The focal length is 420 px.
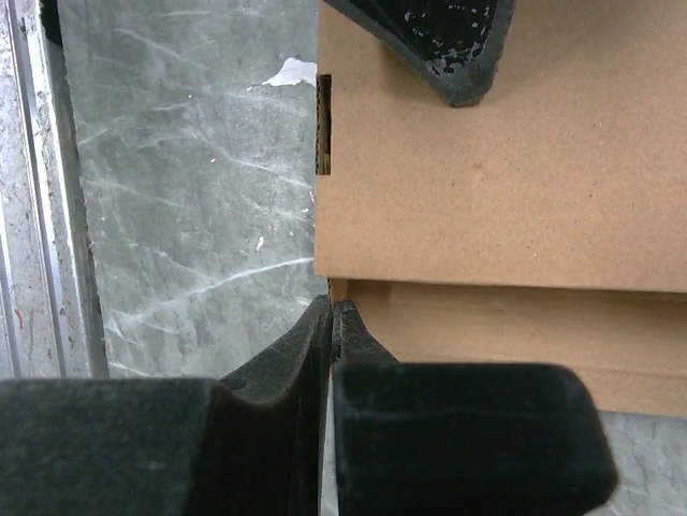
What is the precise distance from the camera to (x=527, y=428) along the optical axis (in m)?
0.038

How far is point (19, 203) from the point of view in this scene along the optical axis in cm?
21.2

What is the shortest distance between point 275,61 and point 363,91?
79 mm

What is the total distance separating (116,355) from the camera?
0.207 m

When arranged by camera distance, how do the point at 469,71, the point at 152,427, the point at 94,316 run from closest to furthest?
the point at 152,427 → the point at 469,71 → the point at 94,316

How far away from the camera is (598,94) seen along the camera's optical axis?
0.365 feet

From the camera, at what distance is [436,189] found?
0.121 meters

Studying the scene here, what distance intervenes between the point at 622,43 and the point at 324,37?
0.265 ft

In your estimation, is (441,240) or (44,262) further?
(44,262)

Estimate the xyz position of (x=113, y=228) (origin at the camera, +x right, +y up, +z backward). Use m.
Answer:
(-0.116, 0.013, -0.203)

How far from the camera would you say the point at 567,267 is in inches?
4.52

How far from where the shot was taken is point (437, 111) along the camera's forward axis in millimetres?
120

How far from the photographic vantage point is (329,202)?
0.126 metres

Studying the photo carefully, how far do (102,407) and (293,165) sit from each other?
0.156 meters

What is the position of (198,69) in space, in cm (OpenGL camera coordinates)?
(-7.0, 8.4, -19.0)

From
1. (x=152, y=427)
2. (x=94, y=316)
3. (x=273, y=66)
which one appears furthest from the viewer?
(x=94, y=316)

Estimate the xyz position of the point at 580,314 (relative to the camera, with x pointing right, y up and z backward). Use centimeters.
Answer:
(8.6, -2.2, -15.8)

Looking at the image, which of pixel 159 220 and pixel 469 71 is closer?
pixel 469 71

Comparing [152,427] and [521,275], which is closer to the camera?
[152,427]

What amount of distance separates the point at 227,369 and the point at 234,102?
0.121 meters

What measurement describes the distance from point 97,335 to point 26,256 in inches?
2.19

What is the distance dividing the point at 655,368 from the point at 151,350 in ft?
0.698

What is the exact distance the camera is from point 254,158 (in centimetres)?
18.7
